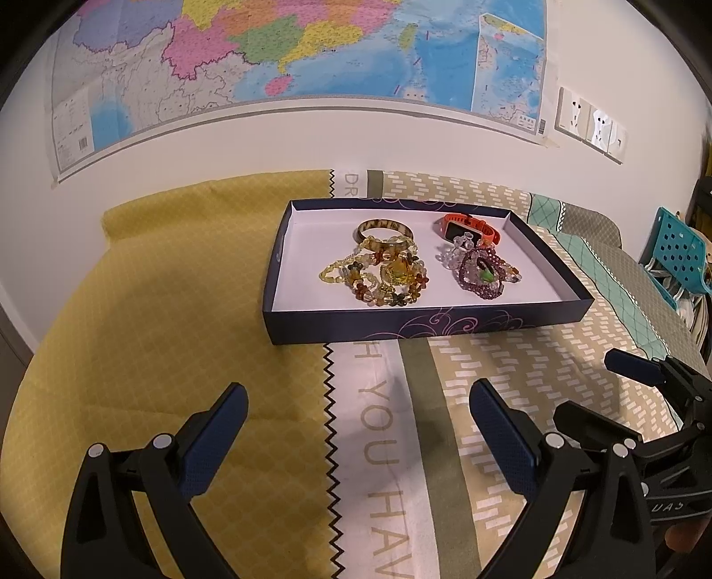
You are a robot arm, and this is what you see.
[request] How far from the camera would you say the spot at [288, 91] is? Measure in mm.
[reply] 274 mm
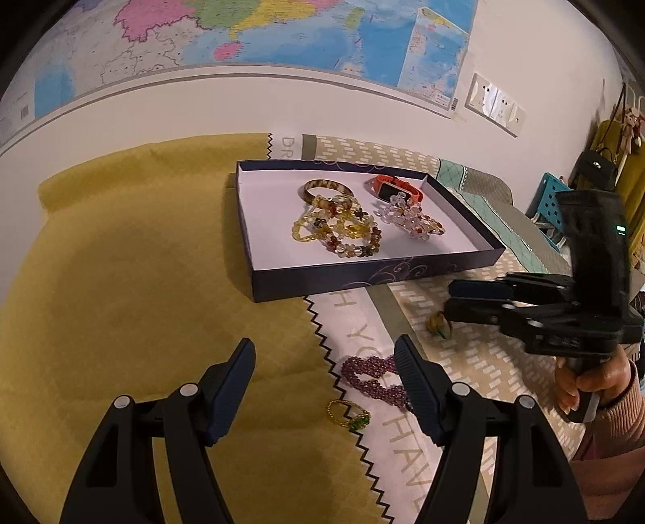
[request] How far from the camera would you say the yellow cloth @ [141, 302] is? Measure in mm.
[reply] 146 mm
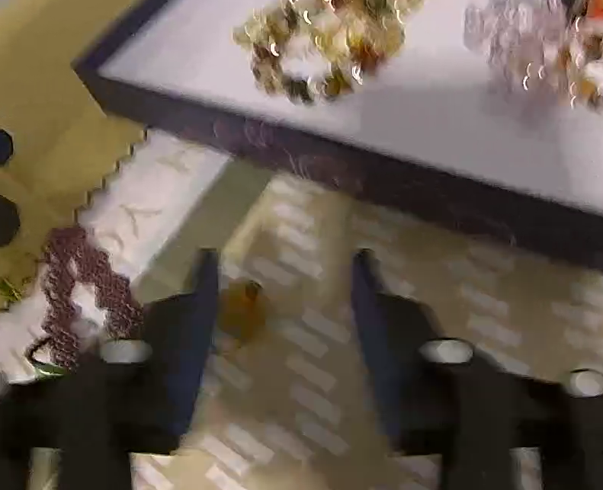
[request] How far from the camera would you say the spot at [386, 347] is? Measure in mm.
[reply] 88 mm
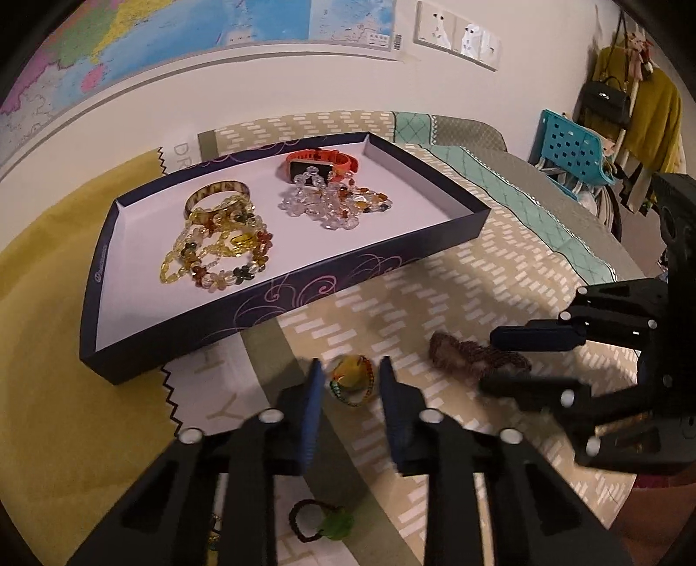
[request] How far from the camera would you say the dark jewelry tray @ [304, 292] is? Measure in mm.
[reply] 143 mm
